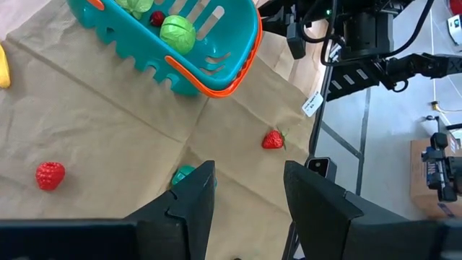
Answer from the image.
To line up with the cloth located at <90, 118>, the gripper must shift left.
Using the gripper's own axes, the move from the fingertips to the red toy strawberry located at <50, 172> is 0.186 meters left, 0.058 meters down and 0.099 meters forward.
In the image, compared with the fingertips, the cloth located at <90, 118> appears higher.
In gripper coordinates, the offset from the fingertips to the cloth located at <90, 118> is 0.173 meters left, 0.020 meters down and 0.158 meters forward.
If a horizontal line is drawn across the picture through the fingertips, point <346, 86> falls above it.
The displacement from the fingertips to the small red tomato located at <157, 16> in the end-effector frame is 0.117 meters left, 0.096 meters up and 0.267 meters forward.
